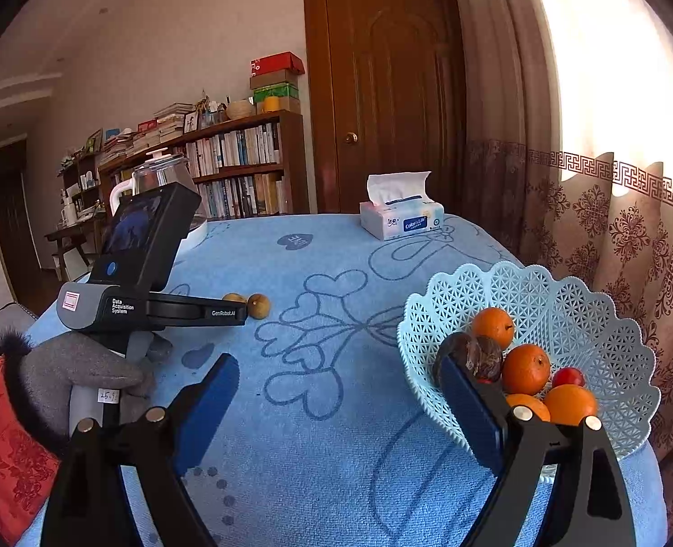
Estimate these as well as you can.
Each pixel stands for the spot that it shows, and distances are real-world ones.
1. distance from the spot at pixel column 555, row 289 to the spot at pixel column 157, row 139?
183.7 cm.
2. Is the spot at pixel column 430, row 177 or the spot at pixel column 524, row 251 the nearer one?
The spot at pixel column 524, row 251.
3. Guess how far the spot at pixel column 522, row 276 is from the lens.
23.1 cm.
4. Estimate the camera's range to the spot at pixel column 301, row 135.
132.9 cm.
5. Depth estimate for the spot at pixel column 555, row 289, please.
21.0 cm.
